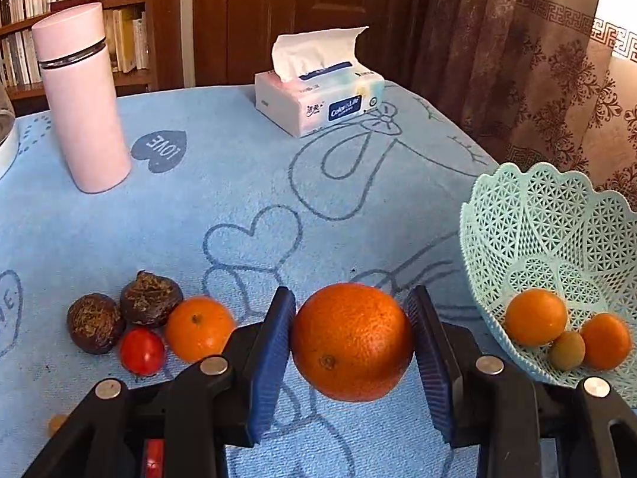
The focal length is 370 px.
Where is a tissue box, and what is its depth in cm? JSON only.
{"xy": [319, 96], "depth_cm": 36.2}
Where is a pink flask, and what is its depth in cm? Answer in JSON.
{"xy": [82, 96], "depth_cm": 22.2}
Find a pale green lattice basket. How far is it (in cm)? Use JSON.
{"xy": [533, 191], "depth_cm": 28.6}
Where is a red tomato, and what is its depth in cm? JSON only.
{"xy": [141, 350], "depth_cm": 16.0}
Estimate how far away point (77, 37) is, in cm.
19.3
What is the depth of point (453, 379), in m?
0.07
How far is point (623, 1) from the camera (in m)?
0.45
